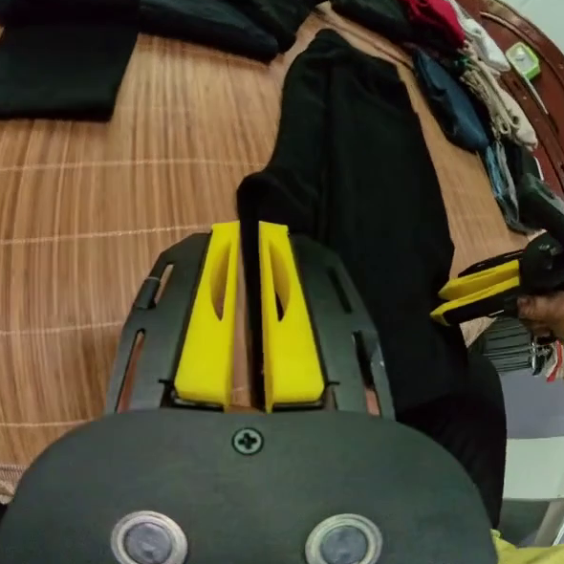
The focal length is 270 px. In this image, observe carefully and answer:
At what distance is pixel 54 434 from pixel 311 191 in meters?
0.38

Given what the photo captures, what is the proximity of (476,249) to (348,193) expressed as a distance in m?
0.53

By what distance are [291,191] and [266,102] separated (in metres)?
0.19

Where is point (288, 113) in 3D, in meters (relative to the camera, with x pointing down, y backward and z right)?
(-0.255, -0.361, 0.016)

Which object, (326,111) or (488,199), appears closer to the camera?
(326,111)

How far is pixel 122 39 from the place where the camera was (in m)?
0.24

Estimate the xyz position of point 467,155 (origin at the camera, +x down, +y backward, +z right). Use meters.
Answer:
(-0.446, -0.843, 0.743)

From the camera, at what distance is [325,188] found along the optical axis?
1.112ft

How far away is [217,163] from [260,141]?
0.08m

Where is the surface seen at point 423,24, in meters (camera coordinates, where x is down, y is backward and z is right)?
(-1.031, -0.717, 0.660)

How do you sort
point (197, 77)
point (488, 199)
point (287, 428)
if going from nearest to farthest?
1. point (287, 428)
2. point (197, 77)
3. point (488, 199)

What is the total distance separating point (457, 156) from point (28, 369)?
44.95 inches

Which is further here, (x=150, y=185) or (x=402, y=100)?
(x=402, y=100)

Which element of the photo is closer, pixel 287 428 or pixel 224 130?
pixel 287 428

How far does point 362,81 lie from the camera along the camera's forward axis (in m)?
0.44

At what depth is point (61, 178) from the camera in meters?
0.20

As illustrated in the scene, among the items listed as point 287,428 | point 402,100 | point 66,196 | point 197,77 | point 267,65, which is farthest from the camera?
point 402,100

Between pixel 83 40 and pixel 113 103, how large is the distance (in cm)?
15.6

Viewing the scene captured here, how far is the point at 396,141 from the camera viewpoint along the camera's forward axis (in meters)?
0.44

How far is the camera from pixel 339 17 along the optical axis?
0.64 m

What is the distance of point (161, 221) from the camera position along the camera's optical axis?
0.835ft

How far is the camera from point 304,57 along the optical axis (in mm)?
403

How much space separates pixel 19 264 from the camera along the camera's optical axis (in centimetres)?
17.6
